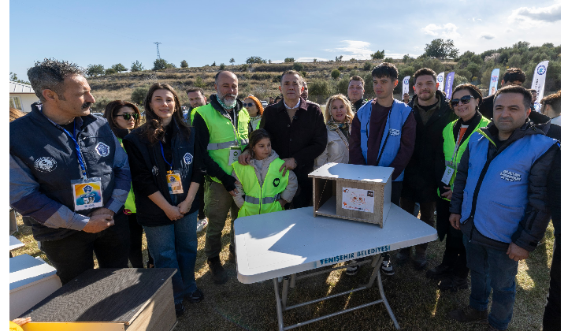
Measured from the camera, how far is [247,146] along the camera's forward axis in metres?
3.23

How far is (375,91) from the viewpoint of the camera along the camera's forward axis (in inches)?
121

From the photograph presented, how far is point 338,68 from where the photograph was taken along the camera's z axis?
156 feet

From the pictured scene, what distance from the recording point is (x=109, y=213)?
2277 millimetres

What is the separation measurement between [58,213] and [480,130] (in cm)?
342

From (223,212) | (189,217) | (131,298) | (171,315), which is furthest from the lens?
(223,212)

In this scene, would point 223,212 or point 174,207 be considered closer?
point 174,207

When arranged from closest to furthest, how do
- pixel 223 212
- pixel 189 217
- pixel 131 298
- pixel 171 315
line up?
1. pixel 131 298
2. pixel 171 315
3. pixel 189 217
4. pixel 223 212

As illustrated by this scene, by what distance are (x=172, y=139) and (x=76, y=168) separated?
2.63 feet

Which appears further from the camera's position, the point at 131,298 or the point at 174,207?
the point at 174,207

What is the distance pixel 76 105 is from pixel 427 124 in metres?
3.46

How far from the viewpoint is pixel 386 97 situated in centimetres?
307

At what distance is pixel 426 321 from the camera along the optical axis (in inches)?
107

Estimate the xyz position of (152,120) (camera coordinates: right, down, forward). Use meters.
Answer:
(-1.29, -0.42, 2.55)

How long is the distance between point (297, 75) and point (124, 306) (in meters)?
2.80

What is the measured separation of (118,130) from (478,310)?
442cm

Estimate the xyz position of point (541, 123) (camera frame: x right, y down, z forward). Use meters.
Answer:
(2.28, -0.38, 2.45)

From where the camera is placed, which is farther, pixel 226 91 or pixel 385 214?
pixel 226 91

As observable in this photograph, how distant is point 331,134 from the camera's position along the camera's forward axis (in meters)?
3.69

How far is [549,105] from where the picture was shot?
3.72 metres

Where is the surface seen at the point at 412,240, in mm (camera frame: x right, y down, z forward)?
(928, 568, 2047)

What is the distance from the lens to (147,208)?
261cm

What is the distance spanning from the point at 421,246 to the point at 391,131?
1.69 metres
